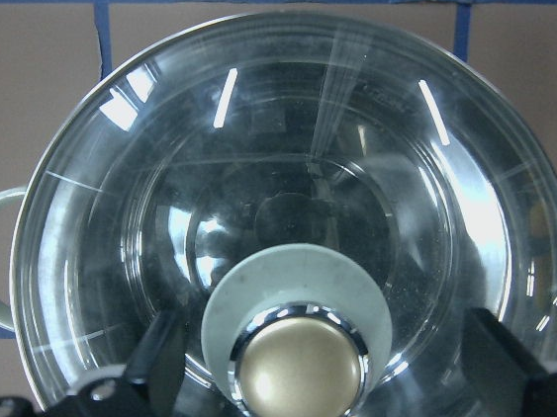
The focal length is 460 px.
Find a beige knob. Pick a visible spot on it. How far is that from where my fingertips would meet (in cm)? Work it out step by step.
Where the fingertips would meet: pixel (321, 323), depth ≈ 15.9 cm
Beige knob: pixel (301, 370), depth ≈ 13.9 cm
Ahead = object depth − fingertip depth = 13.9 − 15.9 = -2.0 cm
Right of the fingertips ≈ -0.8 cm
Down from the fingertips ≈ 0.9 cm
Straight-line distance = √(ahead² + right² + down²) = √((-2.0)² + (-0.8)² + 0.9²) = 2.3 cm
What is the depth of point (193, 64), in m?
0.191
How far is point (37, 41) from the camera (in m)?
0.311
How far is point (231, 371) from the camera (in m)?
0.142
